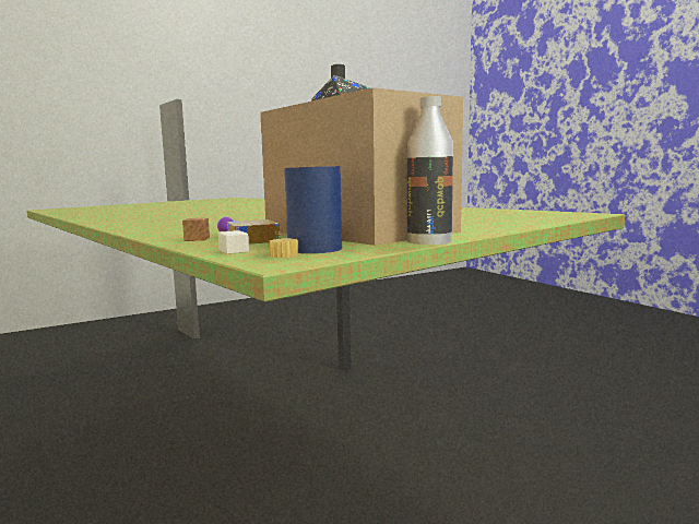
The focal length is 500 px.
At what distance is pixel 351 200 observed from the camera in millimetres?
764

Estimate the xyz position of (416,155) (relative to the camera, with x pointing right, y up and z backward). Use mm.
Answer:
(94, 151, -719)

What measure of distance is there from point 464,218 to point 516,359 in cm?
161.5

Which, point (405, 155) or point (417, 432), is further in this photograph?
point (417, 432)

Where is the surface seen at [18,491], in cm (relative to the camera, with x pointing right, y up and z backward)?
(-100.1, -69.5, -146.0)

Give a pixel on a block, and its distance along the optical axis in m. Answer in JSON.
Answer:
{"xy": [233, 242], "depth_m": 0.684}

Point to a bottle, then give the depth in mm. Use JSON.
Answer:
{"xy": [429, 177], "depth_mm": 716}

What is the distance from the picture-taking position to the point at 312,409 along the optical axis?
78.10 inches

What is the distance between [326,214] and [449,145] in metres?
0.204

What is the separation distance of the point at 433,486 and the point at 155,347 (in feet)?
5.868

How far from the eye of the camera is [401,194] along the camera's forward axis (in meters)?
0.761

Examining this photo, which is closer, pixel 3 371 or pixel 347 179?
pixel 347 179

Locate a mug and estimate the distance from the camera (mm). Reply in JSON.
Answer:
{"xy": [314, 207], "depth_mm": 664}

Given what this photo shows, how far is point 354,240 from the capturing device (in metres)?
0.770

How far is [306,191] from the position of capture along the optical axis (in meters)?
0.660

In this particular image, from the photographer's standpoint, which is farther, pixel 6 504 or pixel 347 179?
pixel 6 504

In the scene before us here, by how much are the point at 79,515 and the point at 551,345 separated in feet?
7.382

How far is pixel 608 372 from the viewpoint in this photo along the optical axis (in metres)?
2.333

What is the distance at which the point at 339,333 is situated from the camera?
2.360m

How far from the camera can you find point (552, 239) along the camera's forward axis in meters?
0.919
